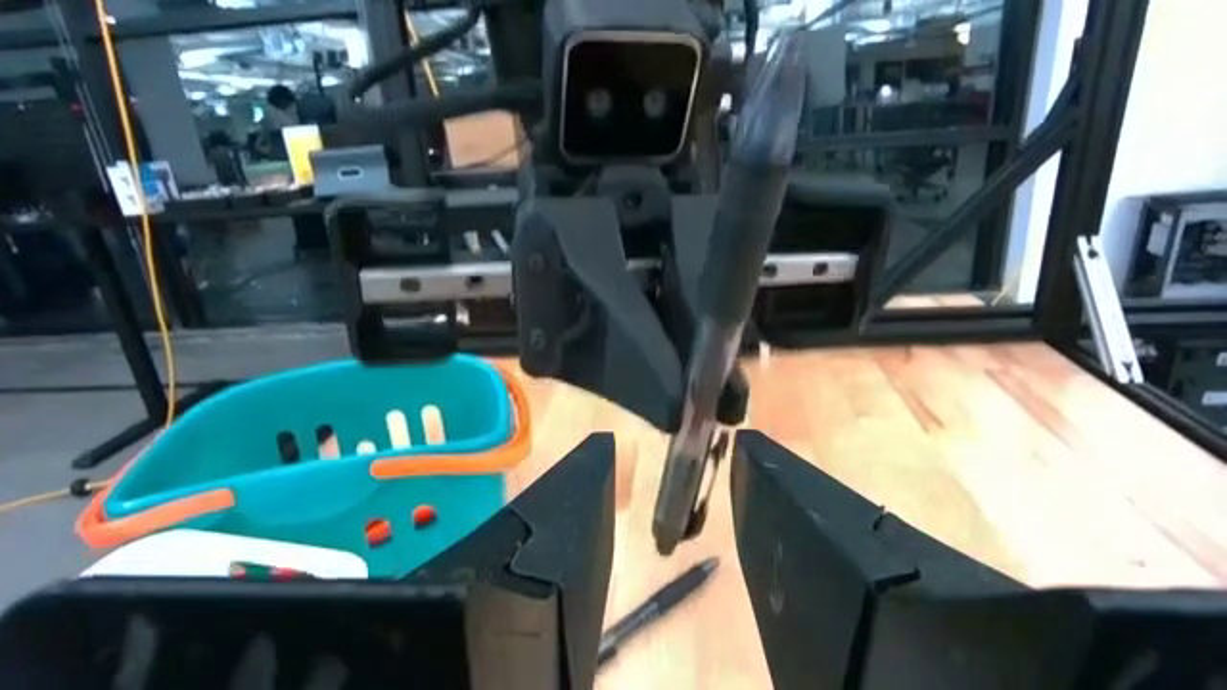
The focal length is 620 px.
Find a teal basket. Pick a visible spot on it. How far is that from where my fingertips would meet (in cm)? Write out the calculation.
Where the fingertips would meet: at (676, 459), depth ≈ 11.0 cm
Teal basket: at (300, 443), depth ≈ 45.2 cm
Ahead = object depth - fingertip depth = 45.2 - 11.0 = 34.2 cm
Right of the fingertips ≈ -24.4 cm
Down from the fingertips ≈ 4.9 cm
Straight-line distance = √(ahead² + right² + down²) = √(34.2² + (-24.4)² + 4.9²) = 42.3 cm
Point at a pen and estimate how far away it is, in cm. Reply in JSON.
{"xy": [671, 595], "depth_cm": 35.5}
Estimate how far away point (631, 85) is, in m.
0.20
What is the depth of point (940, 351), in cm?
66.2
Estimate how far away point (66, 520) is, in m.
1.88
